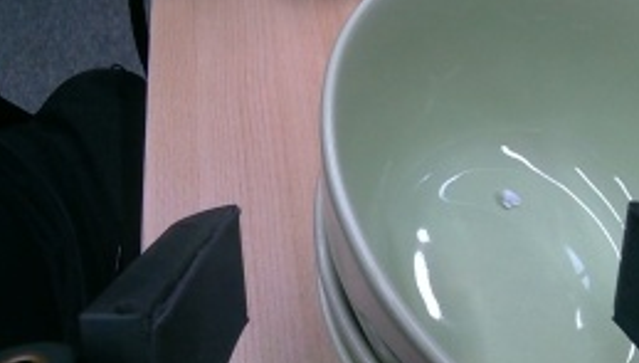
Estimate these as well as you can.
The surface at 109,28 or the surface at 423,48: which one is farther away from the camera?

The surface at 109,28 is the farther one.

The surface at 309,75 or the surface at 568,258: which one is farther away from the camera?

The surface at 309,75 is the farther one.

The surface at 99,154 or the surface at 430,102: which one is farther away from the camera?

The surface at 99,154 is the farther one.

